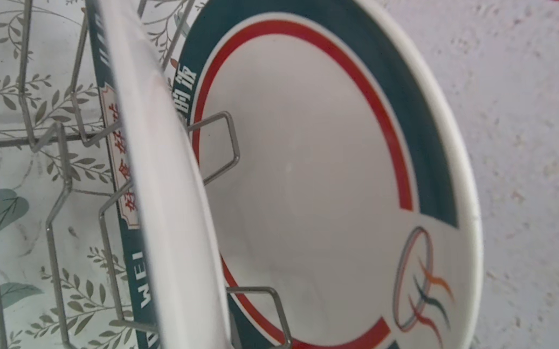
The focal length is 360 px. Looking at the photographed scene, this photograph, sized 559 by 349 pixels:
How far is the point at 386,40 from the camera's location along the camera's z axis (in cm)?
10.6

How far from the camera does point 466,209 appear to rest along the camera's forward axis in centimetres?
9.8

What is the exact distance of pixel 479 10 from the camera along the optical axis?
1.046 feet

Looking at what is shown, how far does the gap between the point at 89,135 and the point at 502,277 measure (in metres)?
0.346

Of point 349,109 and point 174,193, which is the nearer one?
point 174,193

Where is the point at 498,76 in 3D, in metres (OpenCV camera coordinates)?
(0.170, -0.073, 0.317)

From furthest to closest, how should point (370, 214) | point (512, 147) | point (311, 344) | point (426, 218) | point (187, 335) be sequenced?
1. point (512, 147)
2. point (311, 344)
3. point (370, 214)
4. point (426, 218)
5. point (187, 335)

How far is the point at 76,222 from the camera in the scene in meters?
0.195

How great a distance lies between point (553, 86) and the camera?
0.296 m

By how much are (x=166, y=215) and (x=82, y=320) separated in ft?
0.504

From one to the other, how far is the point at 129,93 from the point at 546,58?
319mm

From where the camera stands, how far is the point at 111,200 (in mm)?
200

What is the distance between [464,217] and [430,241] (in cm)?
1.7

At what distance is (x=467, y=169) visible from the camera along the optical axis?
0.320 ft

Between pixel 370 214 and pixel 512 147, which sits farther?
pixel 512 147

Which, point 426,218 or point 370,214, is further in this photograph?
point 370,214

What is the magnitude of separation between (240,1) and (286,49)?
3.0cm

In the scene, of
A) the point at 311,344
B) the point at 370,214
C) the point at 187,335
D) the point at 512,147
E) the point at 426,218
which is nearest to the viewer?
the point at 187,335

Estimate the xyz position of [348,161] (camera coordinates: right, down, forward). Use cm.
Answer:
(2.4, -0.5, 13.9)

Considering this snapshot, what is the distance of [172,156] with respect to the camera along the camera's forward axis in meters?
0.082

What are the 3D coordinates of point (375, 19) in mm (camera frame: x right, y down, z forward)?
(26, -41, 107)

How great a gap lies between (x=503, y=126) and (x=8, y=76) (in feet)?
1.183

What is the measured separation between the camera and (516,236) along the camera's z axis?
329mm
